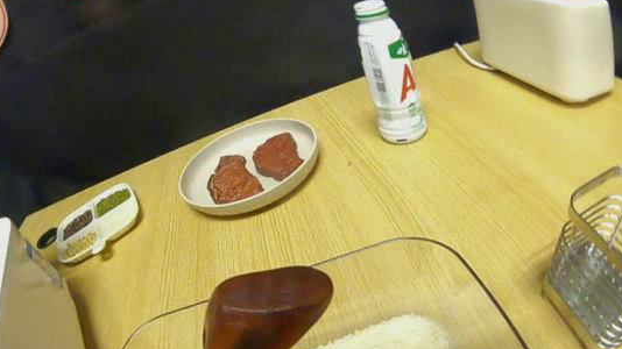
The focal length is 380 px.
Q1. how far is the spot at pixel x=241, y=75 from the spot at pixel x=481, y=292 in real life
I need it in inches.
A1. 23.8

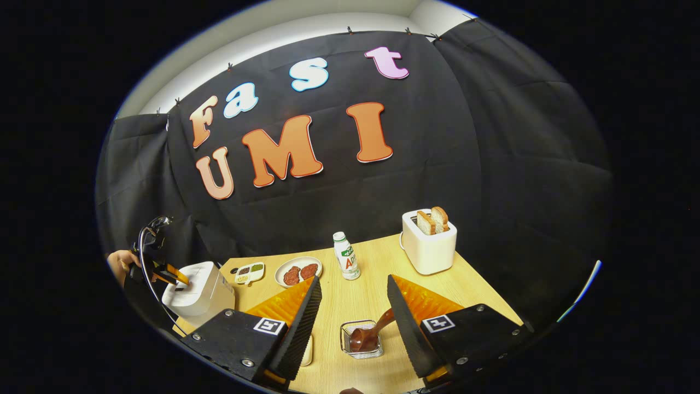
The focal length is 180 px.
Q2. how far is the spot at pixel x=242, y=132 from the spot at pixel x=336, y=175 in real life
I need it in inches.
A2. 21.2

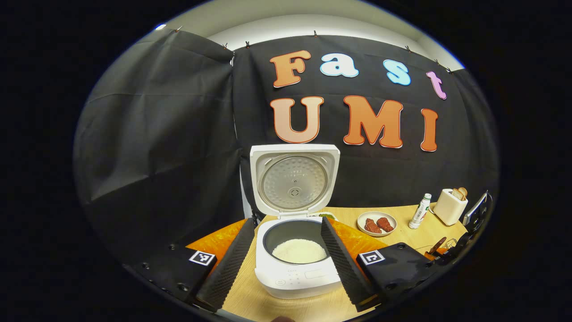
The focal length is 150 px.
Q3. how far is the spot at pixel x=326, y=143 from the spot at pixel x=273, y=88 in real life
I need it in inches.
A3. 21.1

